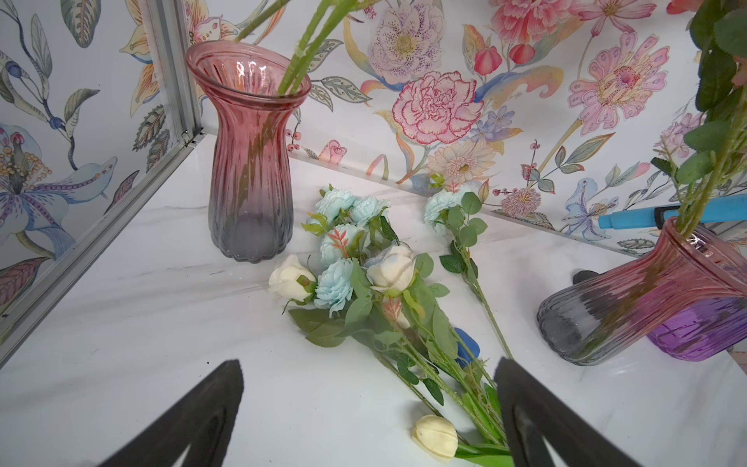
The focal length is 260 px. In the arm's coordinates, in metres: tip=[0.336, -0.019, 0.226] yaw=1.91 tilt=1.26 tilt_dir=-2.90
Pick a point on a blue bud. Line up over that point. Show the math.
Blue bud: pixel (465, 359)
Going straight down, the gripper lands at: (300, 454)
Error right in the image ≈ 0.177 m
Error up in the image ≈ 0.086 m
Image right, in the arm's axes = (cos(yaw), sin(yaw)) = (cos(1.91), sin(1.91)) = (-0.333, 0.943)
Image up, in the arm's axes = (-sin(yaw), cos(yaw)) = (-0.943, -0.333)
Move = error right × image right + error up × image up = 0.177 × (-0.333, 0.943) + 0.086 × (-0.943, -0.333) = (-0.140, 0.138) m
Target = tip + move = (0.336, -0.019) + (-0.140, 0.138) = (0.196, 0.119) m
Distance to move = √((-0.140)² + 0.138²) = 0.197 m
Lined up already (within 0.02 m)? 0.197 ≥ 0.02, so no
